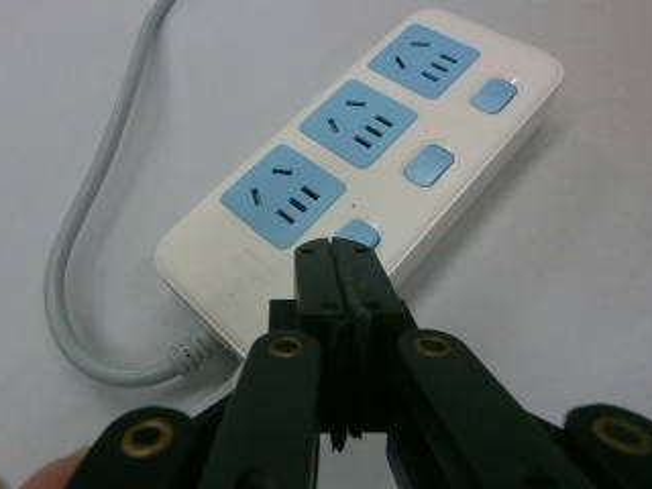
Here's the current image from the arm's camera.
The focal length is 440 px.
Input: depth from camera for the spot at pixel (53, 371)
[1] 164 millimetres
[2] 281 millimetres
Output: 1
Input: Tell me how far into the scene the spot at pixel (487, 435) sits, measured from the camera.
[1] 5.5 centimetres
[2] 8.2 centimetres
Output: 1
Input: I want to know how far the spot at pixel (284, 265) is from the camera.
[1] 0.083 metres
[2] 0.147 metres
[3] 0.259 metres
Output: 2
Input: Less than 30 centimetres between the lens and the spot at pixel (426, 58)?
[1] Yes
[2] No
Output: 1
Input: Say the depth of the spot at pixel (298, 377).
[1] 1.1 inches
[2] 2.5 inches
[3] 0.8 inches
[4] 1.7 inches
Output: 2
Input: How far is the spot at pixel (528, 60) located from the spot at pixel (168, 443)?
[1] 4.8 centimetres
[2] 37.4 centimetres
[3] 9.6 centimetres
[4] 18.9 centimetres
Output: 4
